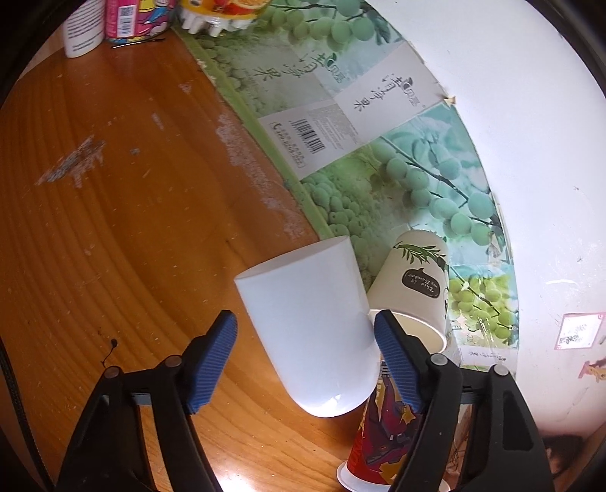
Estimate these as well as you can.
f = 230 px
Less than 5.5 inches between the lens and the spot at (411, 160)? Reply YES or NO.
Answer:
NO.
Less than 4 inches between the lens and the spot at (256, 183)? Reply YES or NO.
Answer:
NO.
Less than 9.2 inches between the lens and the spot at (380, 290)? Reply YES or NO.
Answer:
YES.
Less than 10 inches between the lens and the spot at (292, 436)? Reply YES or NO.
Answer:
YES.
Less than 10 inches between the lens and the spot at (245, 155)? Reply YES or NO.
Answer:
YES.
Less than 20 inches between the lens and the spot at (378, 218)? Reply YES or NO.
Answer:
YES.
